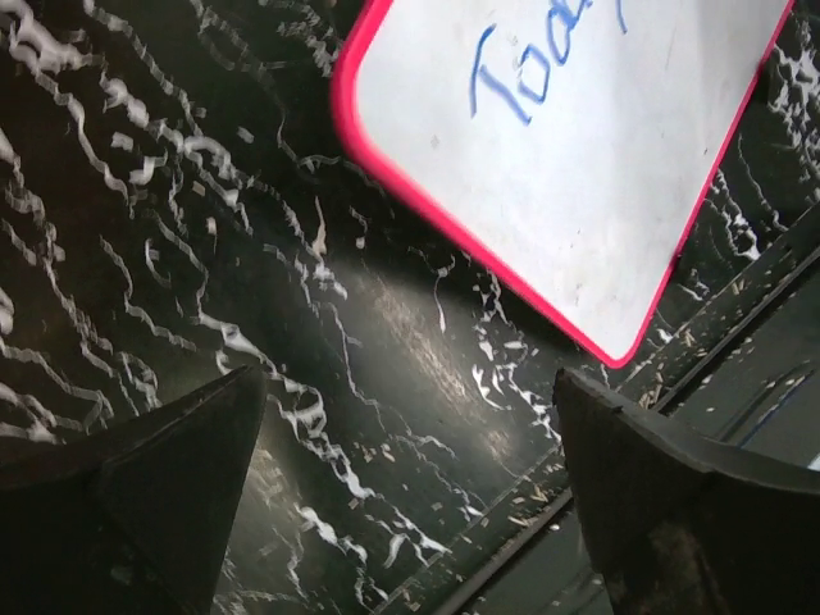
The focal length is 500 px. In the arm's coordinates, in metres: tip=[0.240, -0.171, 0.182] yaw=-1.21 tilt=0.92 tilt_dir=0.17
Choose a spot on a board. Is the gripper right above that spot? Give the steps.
Board: pixel (556, 131)
Where the gripper would land: (342, 348)
Gap right in the picture ≈ 0.084 m
Gap up in the picture ≈ 0.105 m
Picture right, in the arm's axes = (cos(yaw), sin(yaw)) = (cos(-1.21), sin(-1.21)) = (0.353, -0.936)
Picture up, in the arm's axes = (-sin(yaw), cos(yaw)) = (0.936, 0.353)
Move = gap right × picture right + gap up × picture up = 0.084 × (0.353, -0.936) + 0.105 × (0.936, 0.353) = (0.128, -0.042) m
Goal = tip + move = (0.240, -0.171) + (0.128, -0.042) = (0.368, -0.213) m
Distance to move = √(0.128² + (-0.042)²) = 0.135 m
Lined up (within 0.02 m)? 0.135 ≥ 0.02, so no
